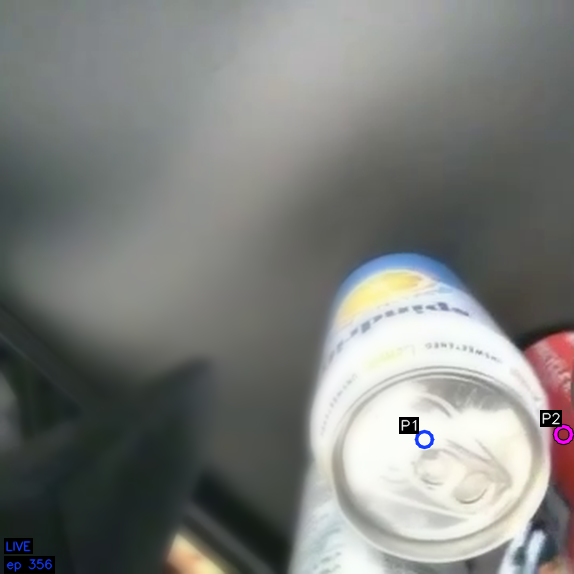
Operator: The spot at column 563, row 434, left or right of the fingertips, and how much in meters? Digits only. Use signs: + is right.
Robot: 0.063
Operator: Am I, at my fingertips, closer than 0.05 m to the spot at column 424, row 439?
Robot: Yep.
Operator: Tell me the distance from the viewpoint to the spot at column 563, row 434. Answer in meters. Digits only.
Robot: 0.174
